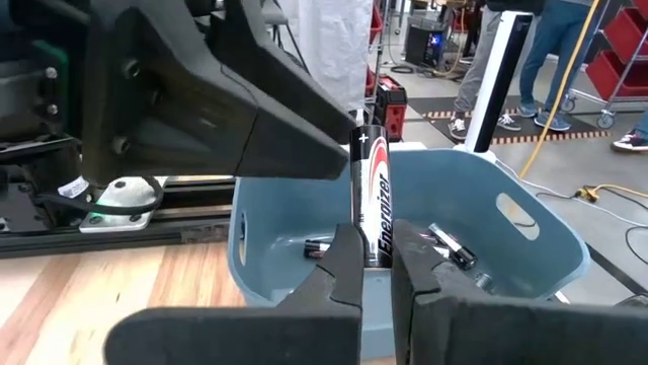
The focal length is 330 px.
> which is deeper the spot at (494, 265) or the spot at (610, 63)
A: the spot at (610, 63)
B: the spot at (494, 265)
A
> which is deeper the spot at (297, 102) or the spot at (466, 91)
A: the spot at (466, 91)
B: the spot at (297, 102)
A
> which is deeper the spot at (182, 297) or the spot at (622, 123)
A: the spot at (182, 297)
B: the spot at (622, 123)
B
